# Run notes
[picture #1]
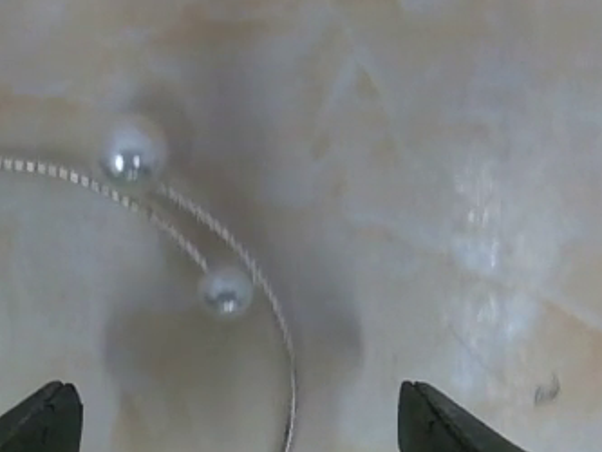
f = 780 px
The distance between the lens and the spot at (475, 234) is seventeen centimetres.
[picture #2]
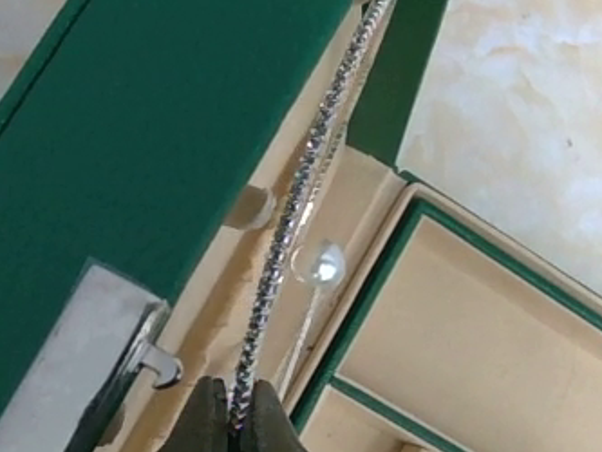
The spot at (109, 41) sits eleven centimetres from the camera.
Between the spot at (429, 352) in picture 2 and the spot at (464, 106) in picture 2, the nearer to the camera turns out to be the spot at (429, 352) in picture 2.
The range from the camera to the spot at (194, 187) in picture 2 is eleven centimetres.
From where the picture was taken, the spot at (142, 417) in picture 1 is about sixteen centimetres away.
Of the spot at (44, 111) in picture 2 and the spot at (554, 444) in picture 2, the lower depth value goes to the spot at (44, 111) in picture 2.
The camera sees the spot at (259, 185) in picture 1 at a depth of sixteen centimetres.
